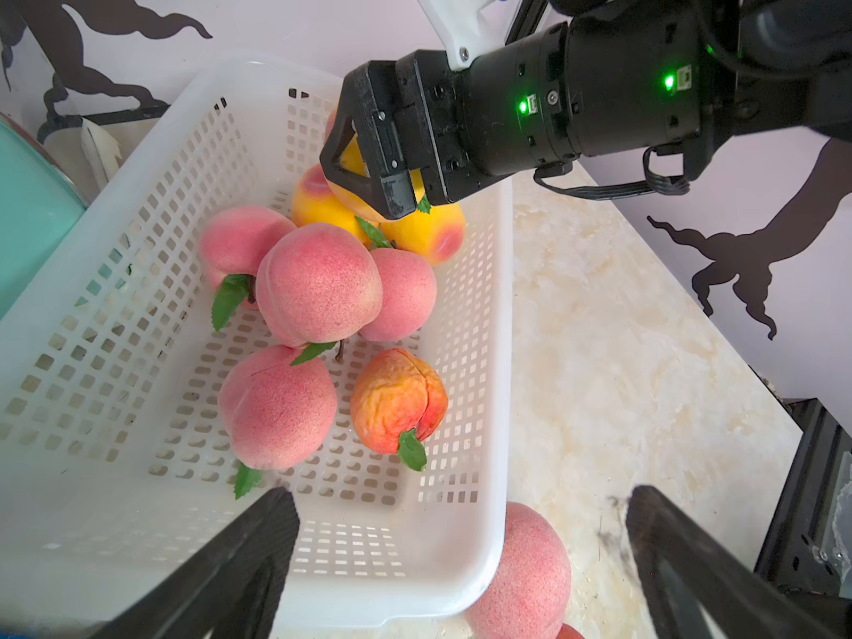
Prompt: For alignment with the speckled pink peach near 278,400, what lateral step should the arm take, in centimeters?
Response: 10.6 to the left

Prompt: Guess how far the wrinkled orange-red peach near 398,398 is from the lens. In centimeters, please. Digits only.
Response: 24.8

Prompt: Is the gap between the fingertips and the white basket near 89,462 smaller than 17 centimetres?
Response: No

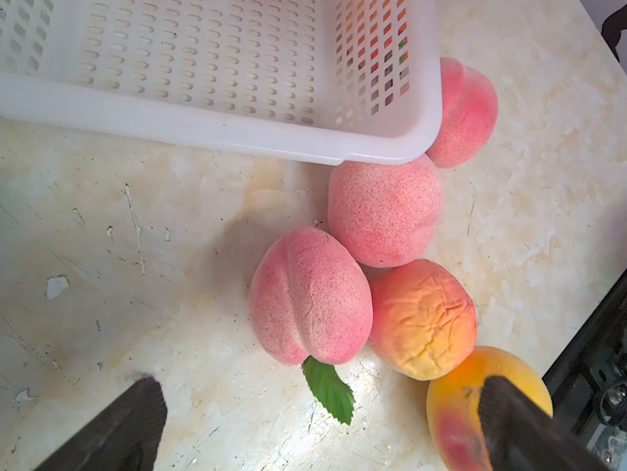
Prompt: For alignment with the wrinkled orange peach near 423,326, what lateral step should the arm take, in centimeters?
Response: 6.4 to the right

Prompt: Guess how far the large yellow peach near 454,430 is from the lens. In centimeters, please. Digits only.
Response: 21.1

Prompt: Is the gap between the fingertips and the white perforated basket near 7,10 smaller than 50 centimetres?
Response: Yes

